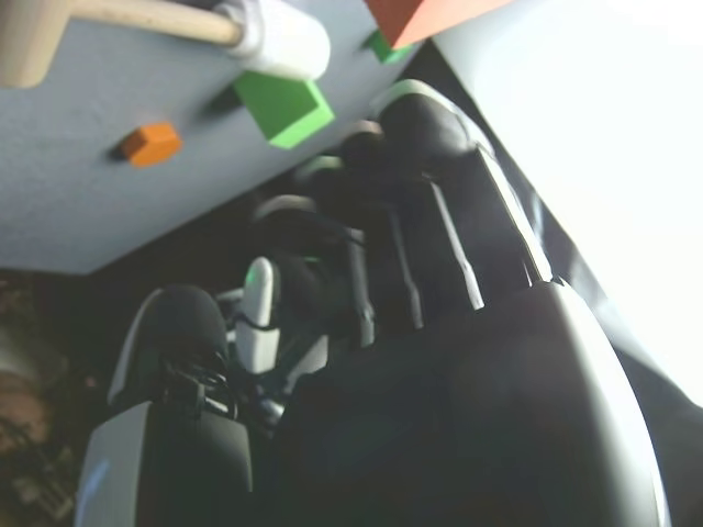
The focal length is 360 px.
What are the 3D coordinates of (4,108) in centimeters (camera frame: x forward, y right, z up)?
(21.2, -22.6, 10.5)

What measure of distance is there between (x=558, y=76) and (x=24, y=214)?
0.681 metres

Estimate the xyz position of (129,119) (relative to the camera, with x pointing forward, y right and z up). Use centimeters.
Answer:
(30.4, -21.0, 13.7)

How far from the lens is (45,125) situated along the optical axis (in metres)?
0.249

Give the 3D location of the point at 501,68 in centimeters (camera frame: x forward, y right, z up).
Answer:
(56.9, 19.8, 33.5)

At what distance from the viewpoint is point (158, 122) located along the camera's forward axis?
1.107ft

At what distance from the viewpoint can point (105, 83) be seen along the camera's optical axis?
0.247 m

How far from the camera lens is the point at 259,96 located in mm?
347

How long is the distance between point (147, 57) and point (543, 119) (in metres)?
0.547

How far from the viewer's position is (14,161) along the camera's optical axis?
0.868 feet

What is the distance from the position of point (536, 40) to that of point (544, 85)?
6.3 centimetres

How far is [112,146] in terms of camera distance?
32.8cm

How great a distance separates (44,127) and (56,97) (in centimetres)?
3.5

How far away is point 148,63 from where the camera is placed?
256mm

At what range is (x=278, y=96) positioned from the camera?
344 mm

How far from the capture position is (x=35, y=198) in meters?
0.327
